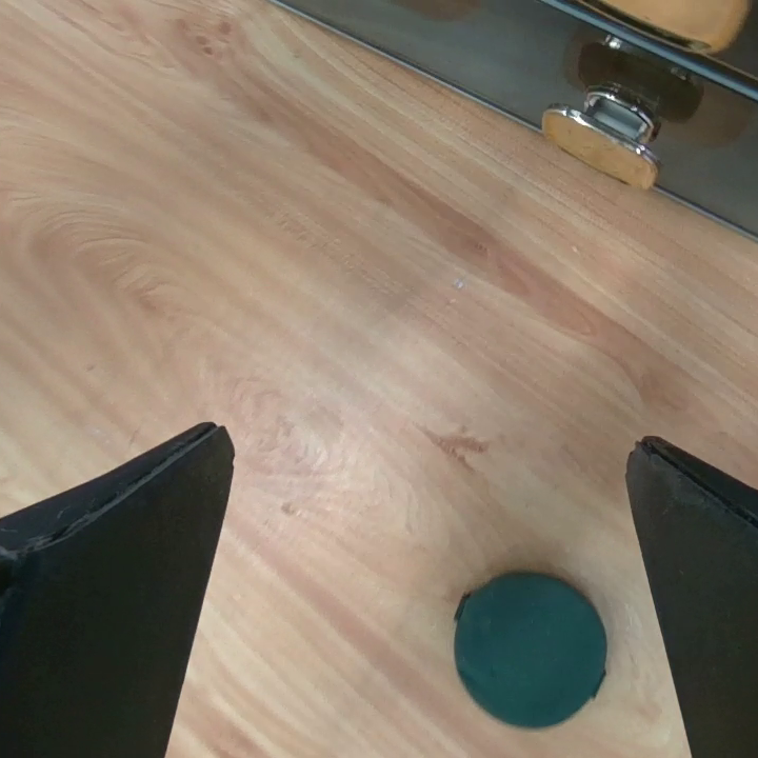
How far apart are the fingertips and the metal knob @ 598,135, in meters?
about 0.110 m
